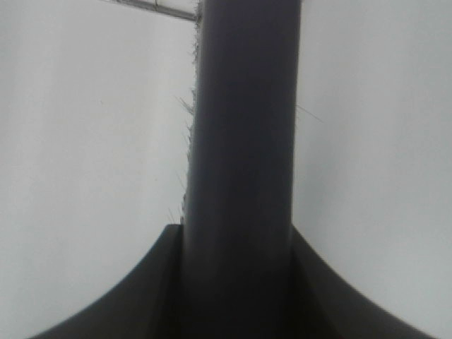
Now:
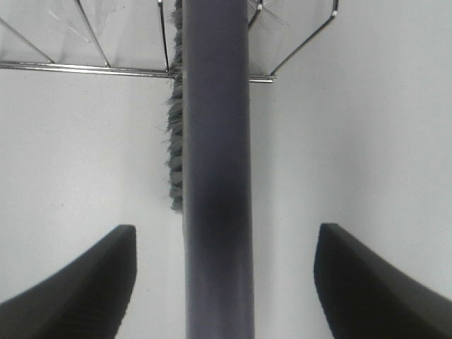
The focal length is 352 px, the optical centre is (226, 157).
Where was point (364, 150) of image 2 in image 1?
[334, 109]
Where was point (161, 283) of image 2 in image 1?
[171, 183]
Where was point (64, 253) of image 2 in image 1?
[101, 147]
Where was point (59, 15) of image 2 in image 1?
out of view
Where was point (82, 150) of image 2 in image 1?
[127, 70]
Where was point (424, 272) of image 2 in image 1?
[366, 209]
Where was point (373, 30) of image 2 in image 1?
[351, 22]
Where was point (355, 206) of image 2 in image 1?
[323, 150]
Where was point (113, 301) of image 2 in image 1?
on the gripper
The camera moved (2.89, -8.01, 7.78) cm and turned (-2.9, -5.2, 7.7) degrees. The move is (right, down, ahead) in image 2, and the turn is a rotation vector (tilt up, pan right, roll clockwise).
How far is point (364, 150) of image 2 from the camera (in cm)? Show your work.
Match in image 1: (334, 109)
Lens distortion: small
Without the rotation = (334, 109) rotated by (2.9, 5.2, -7.7) degrees = (362, 72)
Shift in y = 72 - 150 = -78 px
Pixels from centre = 72 - 157 = -85 px
Depth = (focal length × move down - pixels from centre × move ahead) / shift = (352 × (-8.01) - (-85) × 7.78) / (-78) = (-2819.52 - (-661.3)) / (-78) = -2158.22 / (-78) = 27.7 cm
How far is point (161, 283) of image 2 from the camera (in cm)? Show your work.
Match in image 1: (171, 183)
Lens distortion: small
Without the rotation = (171, 183) rotated by (2.9, 5.2, -7.7) degrees = (206, 170)
Shift in y = 170 - 283 = -113 px
Pixels from centre = 170 - 157 = 13 px
Depth = (focal length × move down - pixels from centre × move ahead) / shift = (352 × (-8.01) - 13 × 7.78) / (-113) = (-2819.52 - 101.14) / (-113) = -2920.66 / (-113) = 25.8 cm
